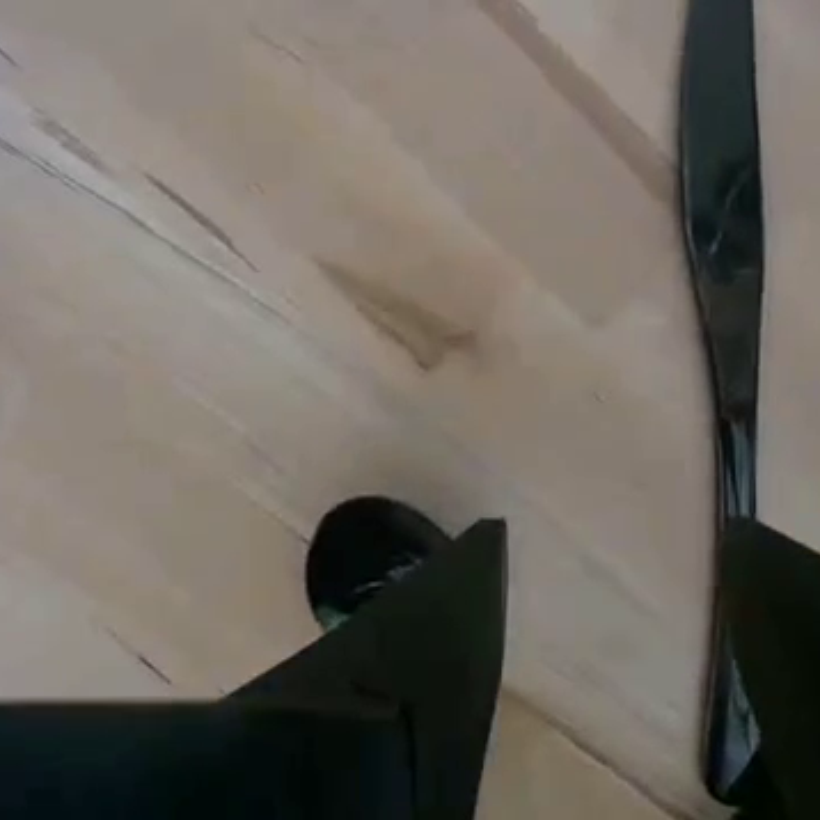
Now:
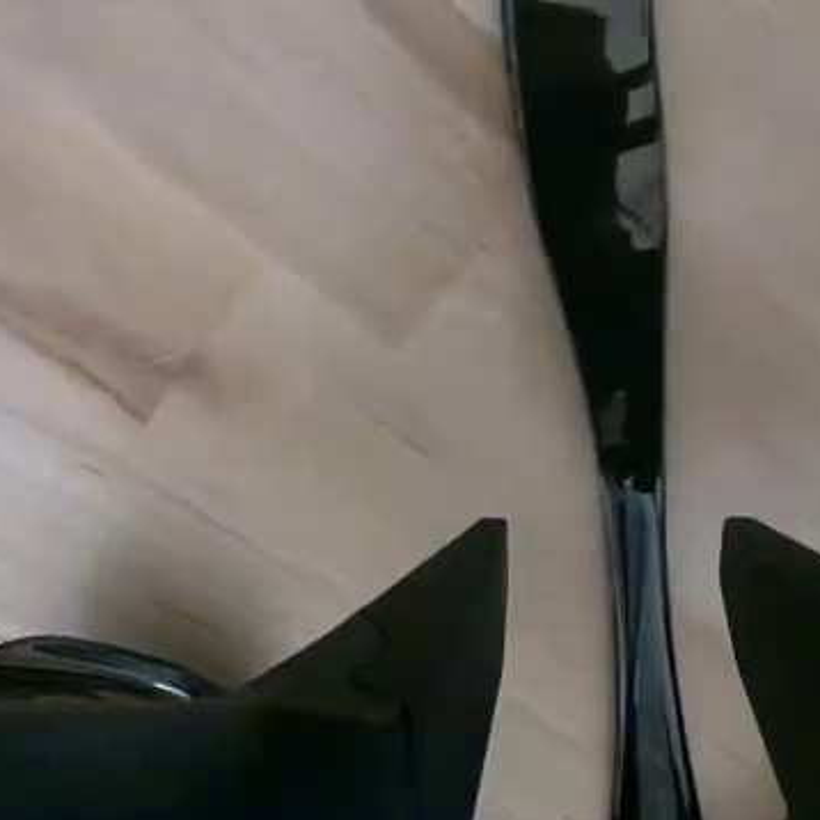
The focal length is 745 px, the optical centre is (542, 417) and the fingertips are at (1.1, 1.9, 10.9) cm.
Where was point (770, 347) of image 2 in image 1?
out of view
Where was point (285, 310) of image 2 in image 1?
[529, 308]
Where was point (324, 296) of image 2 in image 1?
[554, 299]
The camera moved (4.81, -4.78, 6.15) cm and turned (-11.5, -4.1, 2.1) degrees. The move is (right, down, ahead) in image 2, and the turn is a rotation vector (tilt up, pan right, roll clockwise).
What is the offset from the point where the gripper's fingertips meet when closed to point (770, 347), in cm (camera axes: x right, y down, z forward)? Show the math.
Match in image 1: out of view, so can't triangulate
Estimated depth ≈ 12.1 cm
Right of the camera = (x - centre x) * depth / focal length = (770 - 542) * 12.1 / 745 = 3.7 cm
Down from the camera = (y - centre y) * depth / focal length = (347 - 417) * 12.1 / 745 = -1.1 cm
Offset = (right, down, depth) - fingertips = (3.7, -1.1, 12.1) - (1.1, 1.9, 10.9) = (2.6, -3.0, 1.2) cm
Is that point where the fingertips would close? no
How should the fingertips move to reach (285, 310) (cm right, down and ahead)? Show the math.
Match in image 1: (529, 308)
Lens distortion: small
Corrected for the turn = (529, 308) rotated by (11.5, 4.1, -2.1) degrees = (576, 148)
Shift in x = 576 - 285 = 291 px
Pixels from centre = 576 - 542 = 34 px
Depth = (focal length * move right - pixels from centre * move ahead) / shift = (745 * 4.81 - 34 * 6.15) / 291 = (3583.45 - 209.1) / 291 = 3374.35 / 291 = 11.6 cm
Right of the camera = (x - centre x) * depth / focal length = (285 - 542) * 11.6 / 745 = -4.0 cm
Down from the camera = (y - centre y) * depth / focal length = (310 - 417) * 11.6 / 745 = -1.7 cm
Offset = (right, down, depth) - fingertips = (-4.0, -1.7, 11.6) - (1.1, 1.9, 10.9) = (-5.1, -3.6, 0.7) cm
Is that point where the fingertips would close? no
